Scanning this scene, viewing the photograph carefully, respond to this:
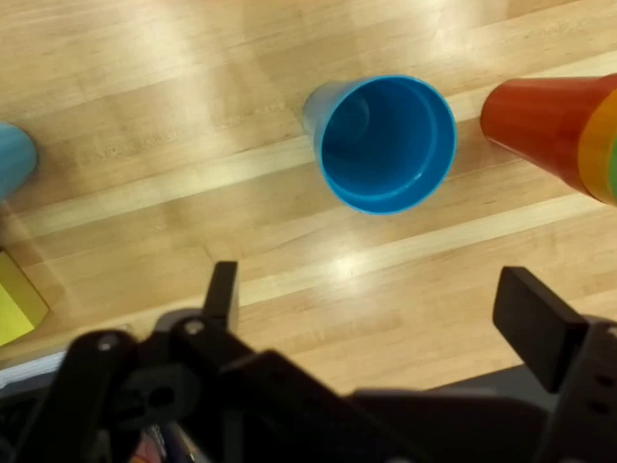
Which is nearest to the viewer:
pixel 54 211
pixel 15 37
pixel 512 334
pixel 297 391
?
pixel 297 391

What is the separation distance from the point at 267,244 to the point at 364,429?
0.401 metres

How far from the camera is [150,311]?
479 millimetres

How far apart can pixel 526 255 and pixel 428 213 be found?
0.417 feet

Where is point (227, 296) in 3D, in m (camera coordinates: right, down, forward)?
(-0.023, 0.018, 0.133)

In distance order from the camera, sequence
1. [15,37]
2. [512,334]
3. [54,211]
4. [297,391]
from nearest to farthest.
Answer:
[297,391] < [512,334] < [15,37] < [54,211]

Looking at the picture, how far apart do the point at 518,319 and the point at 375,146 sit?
282mm

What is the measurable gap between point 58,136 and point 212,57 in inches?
6.00

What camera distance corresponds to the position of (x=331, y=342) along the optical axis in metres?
0.526

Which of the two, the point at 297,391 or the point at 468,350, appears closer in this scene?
the point at 297,391

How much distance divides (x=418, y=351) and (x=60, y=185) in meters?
0.416

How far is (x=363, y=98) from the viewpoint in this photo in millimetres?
428

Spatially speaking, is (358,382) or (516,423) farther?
(358,382)

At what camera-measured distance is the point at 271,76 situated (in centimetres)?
41.5

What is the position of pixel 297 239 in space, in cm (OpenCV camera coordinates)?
(-1.1, 0.8, 47.5)

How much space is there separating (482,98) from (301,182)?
18.7cm

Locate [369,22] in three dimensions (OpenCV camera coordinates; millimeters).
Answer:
(52, -181, 412)

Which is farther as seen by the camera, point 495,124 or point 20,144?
point 495,124

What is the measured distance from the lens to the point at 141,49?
1.285 ft

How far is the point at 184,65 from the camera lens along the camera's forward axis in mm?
401

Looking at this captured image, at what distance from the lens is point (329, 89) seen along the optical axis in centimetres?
36.8

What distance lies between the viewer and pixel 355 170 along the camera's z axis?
15.40 inches

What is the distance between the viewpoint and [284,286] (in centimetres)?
49.2
